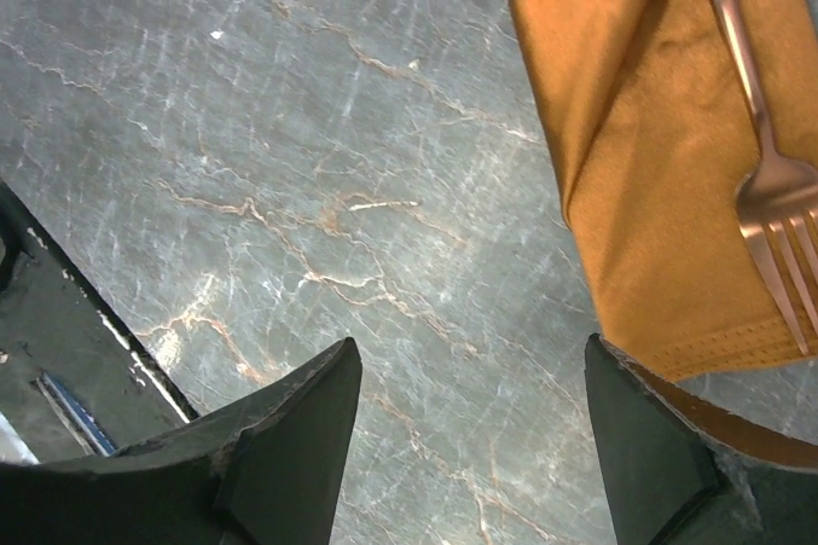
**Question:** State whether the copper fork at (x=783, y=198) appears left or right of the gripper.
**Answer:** right

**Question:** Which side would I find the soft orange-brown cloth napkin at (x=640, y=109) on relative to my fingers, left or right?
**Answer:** right

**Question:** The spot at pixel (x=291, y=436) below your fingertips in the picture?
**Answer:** yes

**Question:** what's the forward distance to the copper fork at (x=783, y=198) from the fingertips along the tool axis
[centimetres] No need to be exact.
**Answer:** approx. 5 centimetres

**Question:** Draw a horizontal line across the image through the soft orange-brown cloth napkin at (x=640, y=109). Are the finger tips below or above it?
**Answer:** below

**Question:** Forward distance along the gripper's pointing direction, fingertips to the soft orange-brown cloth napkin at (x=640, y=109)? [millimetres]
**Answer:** approx. 77 millimetres

